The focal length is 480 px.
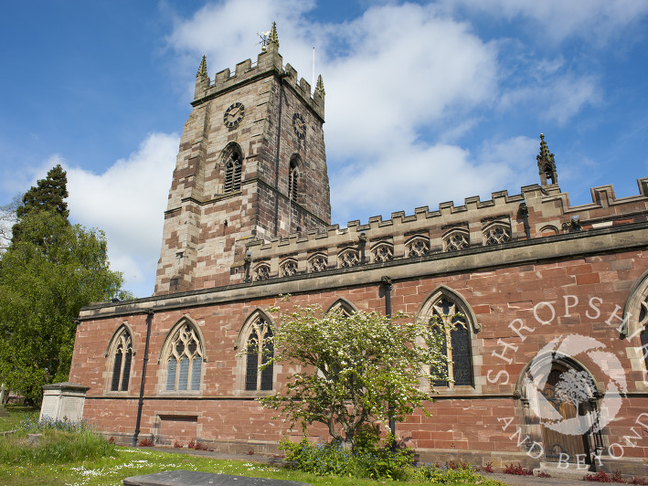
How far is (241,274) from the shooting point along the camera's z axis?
25573 mm

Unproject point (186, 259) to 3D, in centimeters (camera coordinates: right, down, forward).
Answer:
(-792, 98, 2775)

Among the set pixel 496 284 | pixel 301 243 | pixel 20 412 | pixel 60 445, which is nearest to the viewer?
pixel 60 445

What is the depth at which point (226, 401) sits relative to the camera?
1635 cm

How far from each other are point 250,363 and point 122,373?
251 inches

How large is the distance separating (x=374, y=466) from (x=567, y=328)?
5705 millimetres

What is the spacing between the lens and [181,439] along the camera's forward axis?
16920mm

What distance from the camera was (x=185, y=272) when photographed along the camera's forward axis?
27.5 m

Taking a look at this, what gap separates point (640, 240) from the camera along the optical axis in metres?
11.6

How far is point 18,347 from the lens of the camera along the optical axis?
26199mm

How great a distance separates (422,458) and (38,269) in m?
26.3

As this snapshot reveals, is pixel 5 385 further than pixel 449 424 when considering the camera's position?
Yes

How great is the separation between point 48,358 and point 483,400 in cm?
2454

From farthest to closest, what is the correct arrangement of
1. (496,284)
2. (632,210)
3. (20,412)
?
(20,412), (632,210), (496,284)

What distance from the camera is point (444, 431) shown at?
12.4 m

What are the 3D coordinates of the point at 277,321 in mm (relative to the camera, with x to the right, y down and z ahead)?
(-1570, 2626, 16211)

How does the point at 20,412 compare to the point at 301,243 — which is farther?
the point at 20,412

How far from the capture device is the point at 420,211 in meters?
22.5

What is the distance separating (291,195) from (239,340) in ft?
50.3

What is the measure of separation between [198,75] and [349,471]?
31.2 metres

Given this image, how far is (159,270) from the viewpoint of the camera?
2847 centimetres

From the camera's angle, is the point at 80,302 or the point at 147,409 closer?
the point at 147,409

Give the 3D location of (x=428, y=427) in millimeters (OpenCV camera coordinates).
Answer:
(2726, 4825, 12702)
